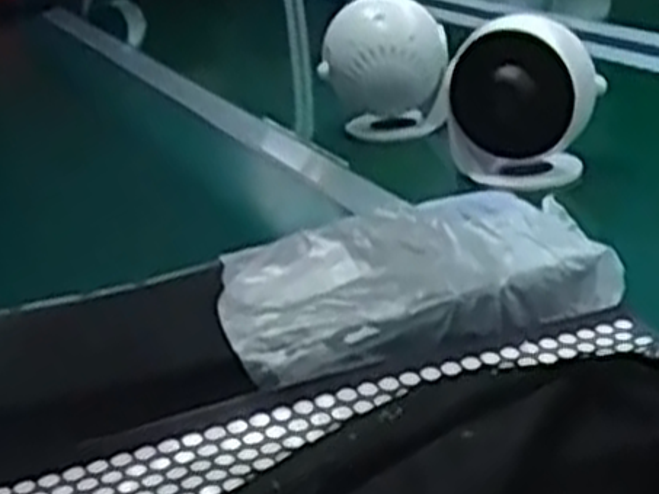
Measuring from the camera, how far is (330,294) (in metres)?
0.622

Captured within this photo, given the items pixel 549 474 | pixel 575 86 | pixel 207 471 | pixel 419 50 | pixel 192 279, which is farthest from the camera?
pixel 419 50

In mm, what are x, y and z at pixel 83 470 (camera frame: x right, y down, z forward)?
(-115, 105, 556)

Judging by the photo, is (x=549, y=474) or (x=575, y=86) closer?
(x=549, y=474)

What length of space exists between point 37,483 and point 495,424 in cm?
24.9

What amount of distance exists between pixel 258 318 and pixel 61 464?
0.399 feet

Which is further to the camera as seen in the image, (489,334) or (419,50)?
(419,50)

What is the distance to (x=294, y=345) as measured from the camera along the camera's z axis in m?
0.592

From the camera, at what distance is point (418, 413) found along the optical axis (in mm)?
397

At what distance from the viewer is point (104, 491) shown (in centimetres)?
53.9

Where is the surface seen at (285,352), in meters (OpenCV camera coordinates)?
(-0.022, 0.053, 0.590)

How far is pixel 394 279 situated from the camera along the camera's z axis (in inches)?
25.43

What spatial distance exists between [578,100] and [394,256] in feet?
0.918

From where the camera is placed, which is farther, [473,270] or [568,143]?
[568,143]

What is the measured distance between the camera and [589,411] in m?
0.403

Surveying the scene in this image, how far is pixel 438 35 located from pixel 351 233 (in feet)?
1.281

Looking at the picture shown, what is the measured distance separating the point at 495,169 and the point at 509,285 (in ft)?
1.063

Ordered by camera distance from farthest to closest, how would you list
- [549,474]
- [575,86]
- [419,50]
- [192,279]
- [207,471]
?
[419,50] → [575,86] → [192,279] → [207,471] → [549,474]

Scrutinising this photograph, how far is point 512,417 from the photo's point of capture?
40.0 centimetres

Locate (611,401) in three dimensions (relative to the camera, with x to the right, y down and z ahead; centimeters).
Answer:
(10.1, 5.6, 40.8)

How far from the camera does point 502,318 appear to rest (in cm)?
62.1

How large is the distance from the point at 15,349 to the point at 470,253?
9.99 inches

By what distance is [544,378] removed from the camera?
415 mm
